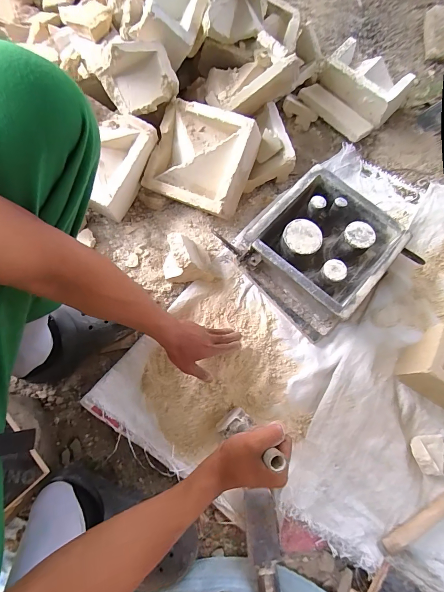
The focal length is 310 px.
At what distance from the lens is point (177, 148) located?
677 mm

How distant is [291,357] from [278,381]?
5.6 centimetres

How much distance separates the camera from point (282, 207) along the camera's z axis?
23.66 inches

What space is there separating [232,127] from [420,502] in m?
0.800

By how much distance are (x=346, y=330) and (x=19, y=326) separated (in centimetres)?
56.7

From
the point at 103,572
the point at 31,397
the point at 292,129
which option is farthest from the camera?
the point at 292,129

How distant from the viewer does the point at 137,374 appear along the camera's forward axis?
0.606m

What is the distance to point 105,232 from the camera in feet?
2.288

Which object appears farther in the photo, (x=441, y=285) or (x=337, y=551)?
(x=441, y=285)

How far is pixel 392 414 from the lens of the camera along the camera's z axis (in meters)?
0.587

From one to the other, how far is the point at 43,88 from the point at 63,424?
546mm

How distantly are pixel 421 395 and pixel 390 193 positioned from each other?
1.525ft

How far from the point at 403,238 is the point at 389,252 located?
4.1cm

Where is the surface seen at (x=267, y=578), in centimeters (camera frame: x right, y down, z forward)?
(7.4, 45.7, 50.7)

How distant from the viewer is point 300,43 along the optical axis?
78.8 cm

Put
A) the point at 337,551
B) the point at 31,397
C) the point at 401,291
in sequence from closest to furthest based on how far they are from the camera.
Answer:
1. the point at 337,551
2. the point at 31,397
3. the point at 401,291

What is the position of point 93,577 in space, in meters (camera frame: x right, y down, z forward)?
(-0.117, 0.257, 0.285)

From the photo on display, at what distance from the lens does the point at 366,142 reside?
81.1 centimetres

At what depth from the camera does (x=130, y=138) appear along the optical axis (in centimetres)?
64.6

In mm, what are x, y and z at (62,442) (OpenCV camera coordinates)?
(-294, 269, 576)

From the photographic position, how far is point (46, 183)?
0.306 metres

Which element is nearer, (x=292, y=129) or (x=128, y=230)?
(x=128, y=230)

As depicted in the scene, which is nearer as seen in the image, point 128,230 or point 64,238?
point 64,238
